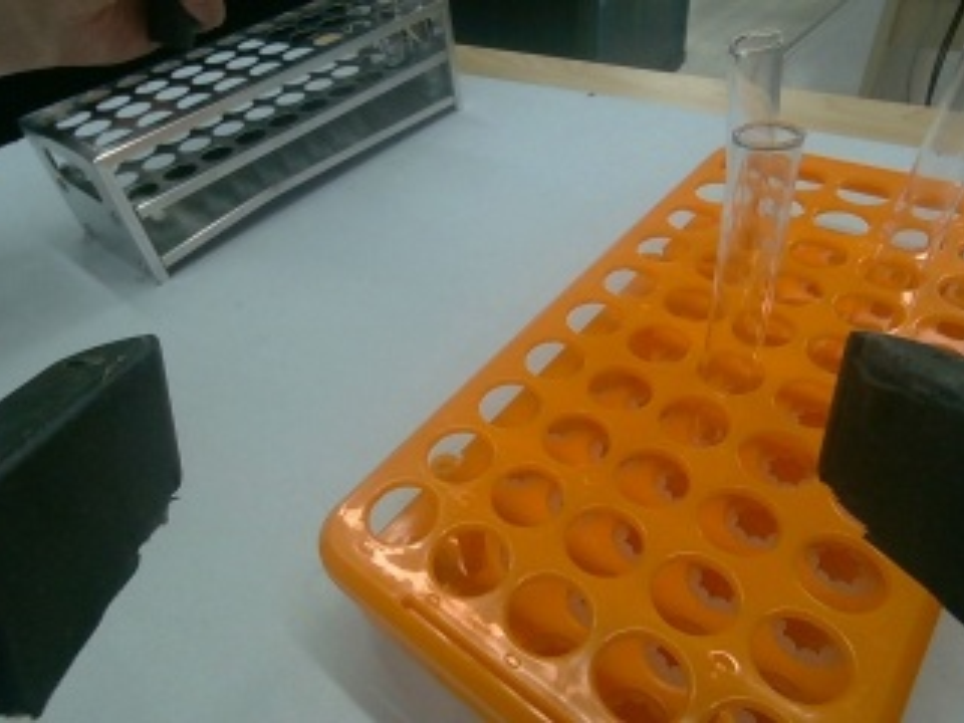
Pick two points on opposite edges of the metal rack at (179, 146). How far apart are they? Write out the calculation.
Physical size ≈ 25.1 cm
Edges: (73, 207), (451, 56)
Size in pixels = √((451 − 73)² + (207 − 56)²) = 407 px
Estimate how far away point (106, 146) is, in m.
0.314
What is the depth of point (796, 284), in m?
0.211
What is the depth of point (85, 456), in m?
0.068
